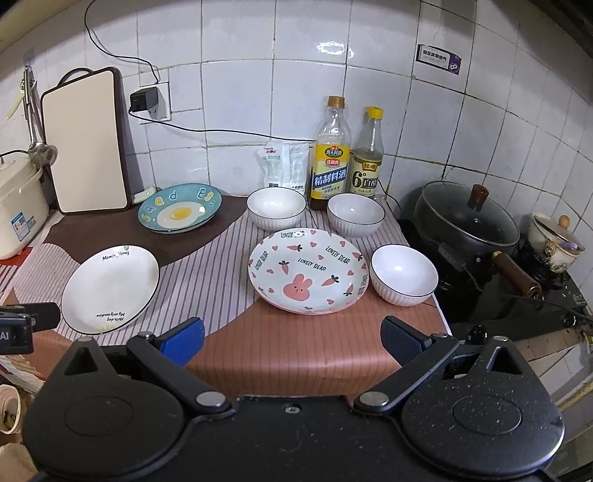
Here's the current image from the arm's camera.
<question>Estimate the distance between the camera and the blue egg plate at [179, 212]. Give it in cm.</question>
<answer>approx. 60.2cm</answer>
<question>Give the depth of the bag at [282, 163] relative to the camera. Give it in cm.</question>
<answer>approx. 60.1cm</answer>
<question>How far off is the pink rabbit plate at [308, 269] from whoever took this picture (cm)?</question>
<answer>approx. 48.3cm</answer>
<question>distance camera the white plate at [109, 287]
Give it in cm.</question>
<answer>approx. 42.7cm</answer>
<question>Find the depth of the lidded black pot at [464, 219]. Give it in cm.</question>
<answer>approx. 46.3cm</answer>
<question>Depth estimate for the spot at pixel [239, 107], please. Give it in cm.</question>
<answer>approx. 53.5cm</answer>
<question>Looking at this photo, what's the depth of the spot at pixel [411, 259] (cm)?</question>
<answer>approx. 45.7cm</answer>
